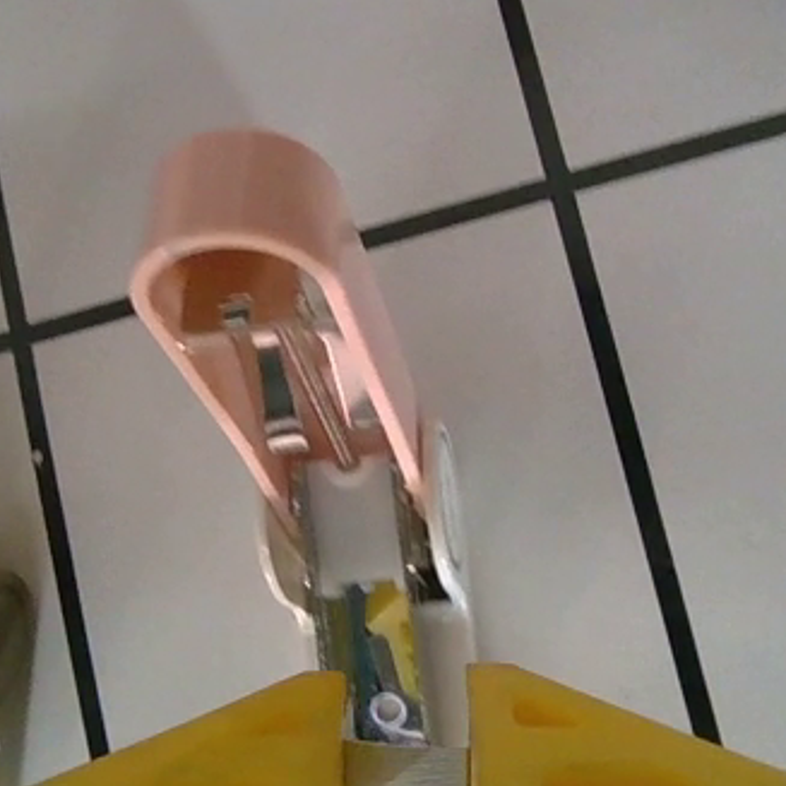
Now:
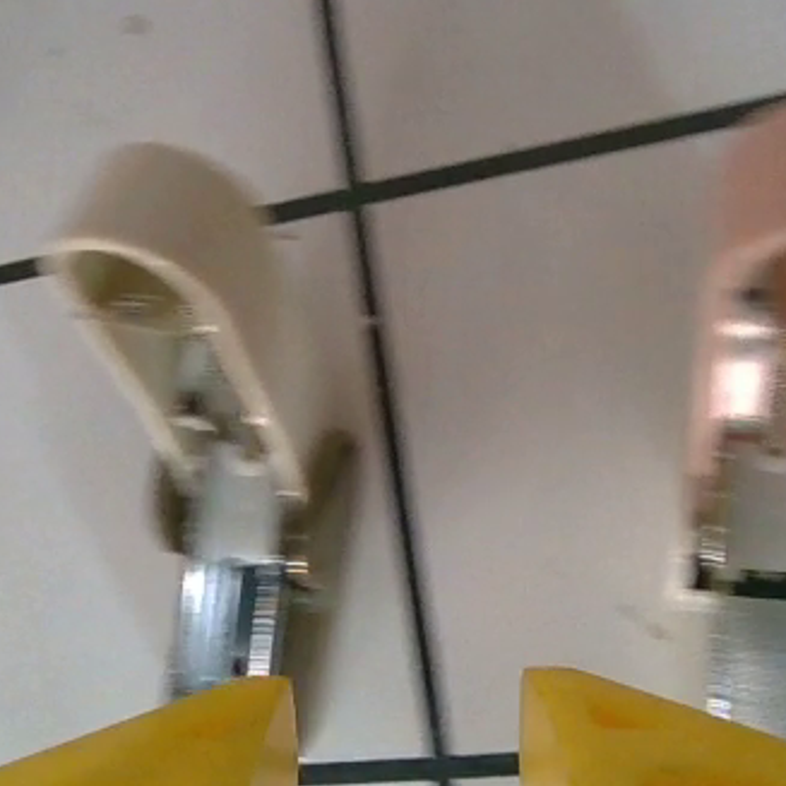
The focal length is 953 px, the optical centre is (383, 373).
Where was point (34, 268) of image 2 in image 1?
out of view
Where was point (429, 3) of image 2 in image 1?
[76, 152]
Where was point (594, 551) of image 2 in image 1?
[255, 667]
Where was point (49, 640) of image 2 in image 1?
out of view
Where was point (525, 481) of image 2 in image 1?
[187, 603]
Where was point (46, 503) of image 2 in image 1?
out of view
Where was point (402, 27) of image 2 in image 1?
[53, 175]
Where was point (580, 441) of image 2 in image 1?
[234, 559]
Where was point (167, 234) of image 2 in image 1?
out of view
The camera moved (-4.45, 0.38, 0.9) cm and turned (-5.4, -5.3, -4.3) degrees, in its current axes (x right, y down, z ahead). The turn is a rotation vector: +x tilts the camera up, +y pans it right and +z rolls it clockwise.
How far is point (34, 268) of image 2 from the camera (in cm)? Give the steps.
Same point in image 1: out of view, so can't triangulate
Depth by eye ≈ 18.5 cm
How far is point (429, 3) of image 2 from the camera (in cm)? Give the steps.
Same point in image 1: (76, 152)
Lens distortion: small
Without the rotation = (76, 152) rotated by (5.4, 5.3, 4.3) degrees = (184, 42)
Shift in x = 184 − 429 = -245 px
Pixels from centre = 184 − 383 = -199 px
Depth = (focal length × move right − pixels from centre × move ahead) / shift = (953 × (-4.45) − (-199) × 0.9) / (-245) = (-4240.85 − (-179.1)) / (-245) = -4061.75 / (-245) = 16.6 cm
